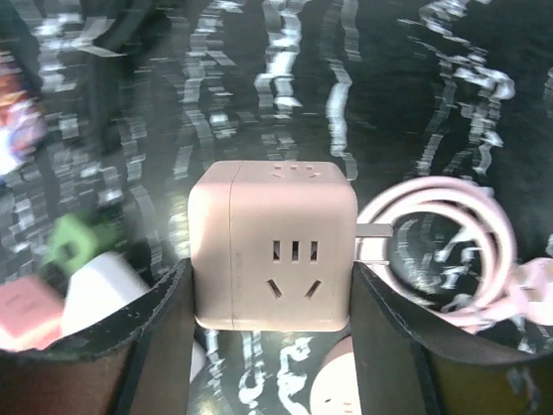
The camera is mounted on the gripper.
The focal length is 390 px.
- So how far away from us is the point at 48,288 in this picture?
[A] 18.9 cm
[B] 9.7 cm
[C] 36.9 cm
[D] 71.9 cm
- [C] 36.9 cm
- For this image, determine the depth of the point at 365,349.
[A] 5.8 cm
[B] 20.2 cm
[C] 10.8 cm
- [C] 10.8 cm
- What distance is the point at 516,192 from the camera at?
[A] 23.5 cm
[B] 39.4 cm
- [A] 23.5 cm
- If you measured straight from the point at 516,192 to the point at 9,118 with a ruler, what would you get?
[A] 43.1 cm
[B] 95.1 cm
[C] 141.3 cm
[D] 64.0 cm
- [A] 43.1 cm
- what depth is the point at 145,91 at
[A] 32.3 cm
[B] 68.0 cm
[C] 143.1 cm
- [A] 32.3 cm
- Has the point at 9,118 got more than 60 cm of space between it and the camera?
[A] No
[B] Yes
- [A] No
